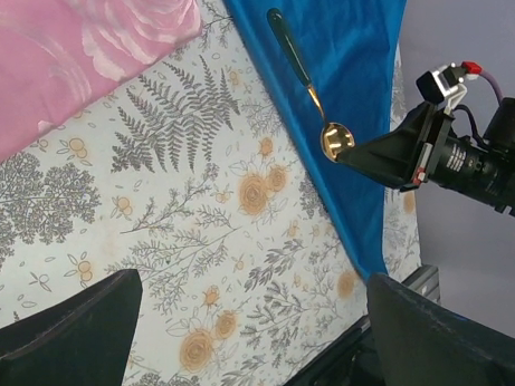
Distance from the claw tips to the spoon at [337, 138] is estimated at 38.4 cm.
